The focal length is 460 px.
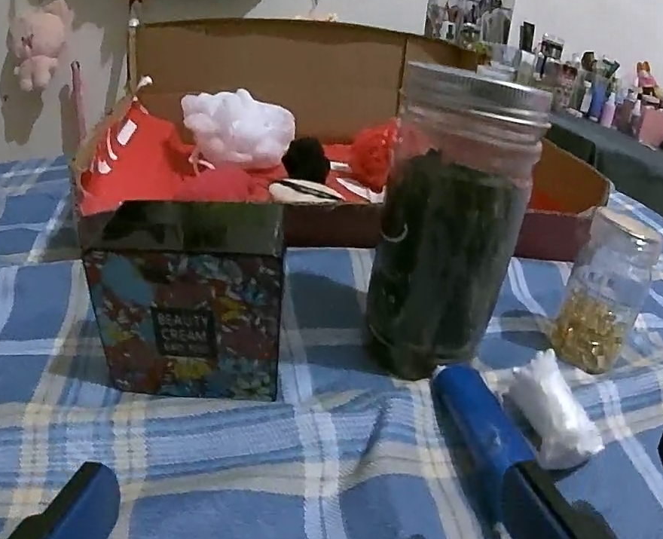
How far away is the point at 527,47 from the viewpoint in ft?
4.24

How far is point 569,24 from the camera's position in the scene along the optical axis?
1290 mm

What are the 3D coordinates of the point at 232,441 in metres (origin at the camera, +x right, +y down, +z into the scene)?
(-0.034, 0.059, 0.150)

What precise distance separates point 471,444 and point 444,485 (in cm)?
1.9

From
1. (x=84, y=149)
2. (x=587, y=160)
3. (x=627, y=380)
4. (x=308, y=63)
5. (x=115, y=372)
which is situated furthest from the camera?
(x=587, y=160)

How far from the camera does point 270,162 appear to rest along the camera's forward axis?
0.38 m

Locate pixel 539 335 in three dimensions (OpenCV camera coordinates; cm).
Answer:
(11.5, 3.3, 23.4)

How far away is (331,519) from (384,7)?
1.36 meters

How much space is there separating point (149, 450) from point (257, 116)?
300mm

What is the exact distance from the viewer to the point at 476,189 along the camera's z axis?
15.4 cm

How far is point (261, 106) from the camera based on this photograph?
1.247 ft

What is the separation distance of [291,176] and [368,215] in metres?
0.12

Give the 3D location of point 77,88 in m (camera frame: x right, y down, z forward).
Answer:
(-0.672, -0.515, 1.052)

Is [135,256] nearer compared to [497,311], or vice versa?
[135,256]

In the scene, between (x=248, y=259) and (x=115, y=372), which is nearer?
(x=248, y=259)

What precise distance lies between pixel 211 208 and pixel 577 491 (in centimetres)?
17.7

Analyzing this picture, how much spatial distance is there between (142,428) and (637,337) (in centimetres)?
28.0

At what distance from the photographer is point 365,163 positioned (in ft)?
1.27

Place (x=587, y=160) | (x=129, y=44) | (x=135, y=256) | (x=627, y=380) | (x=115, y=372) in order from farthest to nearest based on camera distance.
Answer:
(x=587, y=160) > (x=129, y=44) > (x=627, y=380) > (x=115, y=372) > (x=135, y=256)

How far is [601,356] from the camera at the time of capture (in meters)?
0.21

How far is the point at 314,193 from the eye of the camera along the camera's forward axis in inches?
12.46

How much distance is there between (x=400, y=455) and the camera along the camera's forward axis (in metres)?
0.15

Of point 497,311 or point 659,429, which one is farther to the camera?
point 497,311
